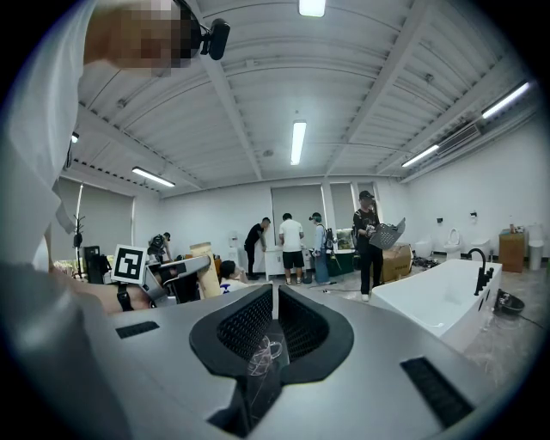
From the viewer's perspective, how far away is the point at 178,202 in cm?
368.9

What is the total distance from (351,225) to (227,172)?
3789 mm

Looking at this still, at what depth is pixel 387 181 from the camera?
3315 mm

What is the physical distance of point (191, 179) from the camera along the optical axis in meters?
3.091

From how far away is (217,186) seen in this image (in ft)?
11.583

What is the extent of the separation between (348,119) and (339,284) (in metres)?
2.955

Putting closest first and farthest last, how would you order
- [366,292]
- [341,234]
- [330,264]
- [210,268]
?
[210,268], [366,292], [330,264], [341,234]

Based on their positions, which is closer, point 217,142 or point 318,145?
point 217,142

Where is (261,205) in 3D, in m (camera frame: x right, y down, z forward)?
(-0.411, -0.485, 3.611)

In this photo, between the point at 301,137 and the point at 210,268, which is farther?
the point at 301,137

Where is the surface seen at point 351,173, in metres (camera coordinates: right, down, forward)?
(2.130, -1.426, 3.280)

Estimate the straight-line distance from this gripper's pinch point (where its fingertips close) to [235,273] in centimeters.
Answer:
142.1

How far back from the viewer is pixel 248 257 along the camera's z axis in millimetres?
3096

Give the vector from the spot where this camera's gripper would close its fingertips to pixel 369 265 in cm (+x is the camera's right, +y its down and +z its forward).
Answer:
(132.0, 55.5, 146.0)

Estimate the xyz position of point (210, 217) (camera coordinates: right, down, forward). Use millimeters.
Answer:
(-1961, -155, 3606)

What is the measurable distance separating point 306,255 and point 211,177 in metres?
3.375

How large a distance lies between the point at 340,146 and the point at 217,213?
3.548 meters

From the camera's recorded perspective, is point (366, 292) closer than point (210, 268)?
No

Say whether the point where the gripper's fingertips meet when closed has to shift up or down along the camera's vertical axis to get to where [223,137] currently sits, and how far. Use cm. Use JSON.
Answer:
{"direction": "up", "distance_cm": 155.1}

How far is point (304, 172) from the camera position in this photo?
3363 mm

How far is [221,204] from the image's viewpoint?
3.632 metres

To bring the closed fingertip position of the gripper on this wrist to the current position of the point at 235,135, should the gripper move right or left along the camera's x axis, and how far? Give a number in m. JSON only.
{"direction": "left", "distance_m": 0.705}

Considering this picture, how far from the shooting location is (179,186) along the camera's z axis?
138.05 inches

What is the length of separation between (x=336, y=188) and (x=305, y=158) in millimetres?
1378

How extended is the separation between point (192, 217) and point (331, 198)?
417.8 centimetres

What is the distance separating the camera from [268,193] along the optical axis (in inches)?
143.23

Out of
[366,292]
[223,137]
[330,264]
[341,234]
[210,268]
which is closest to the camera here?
[210,268]
